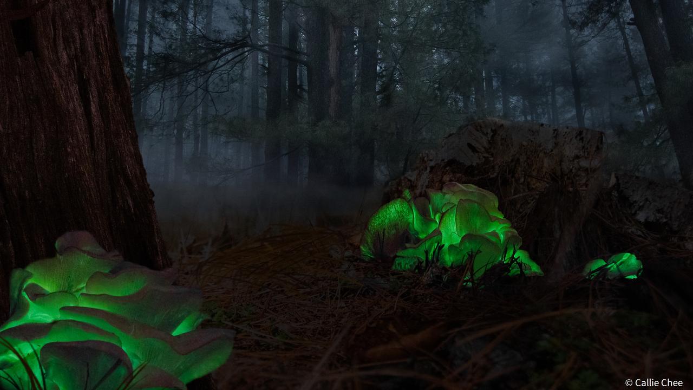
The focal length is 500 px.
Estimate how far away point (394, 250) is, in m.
1.05
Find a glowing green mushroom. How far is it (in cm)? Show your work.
Location: (447, 232)
Opposite edges: (368, 226), (520, 238)
Apparent span = sqrt((520 - 368)^2 + (238 - 226)^2) = 152 px
Physical span: about 30.0 cm
Distance = focal length * physical span / apparent span = 500 * 30.0 / 152 = 98.7 cm
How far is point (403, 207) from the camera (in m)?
1.03
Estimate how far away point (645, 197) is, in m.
1.17
